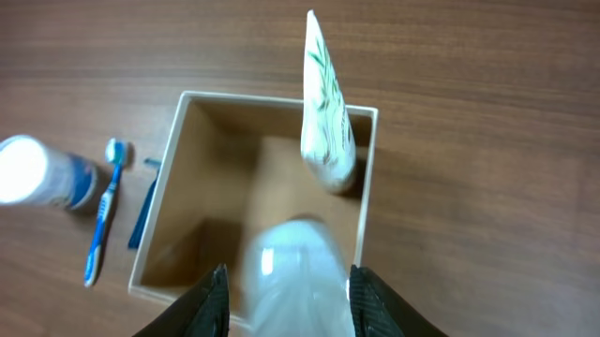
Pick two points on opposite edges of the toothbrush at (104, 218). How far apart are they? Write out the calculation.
Actual size ≈ 18.4 cm
Endpoints: (94, 283), (118, 139)
Size in the image = √((118 − 94)² + (283 − 139)²) = 146 px
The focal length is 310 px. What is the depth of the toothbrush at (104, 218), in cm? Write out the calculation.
Depth = focal length × actual size ÷ size in the image = 310 × 18.4 ÷ 146 = 39.1 cm
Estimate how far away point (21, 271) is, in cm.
39.9
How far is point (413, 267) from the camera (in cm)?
30.9
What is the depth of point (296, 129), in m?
0.336
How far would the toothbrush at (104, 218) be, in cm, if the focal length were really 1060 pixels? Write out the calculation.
Depth = focal length × actual size ÷ size in the image = 1060 × 18.4 ÷ 146 = 133.6 cm
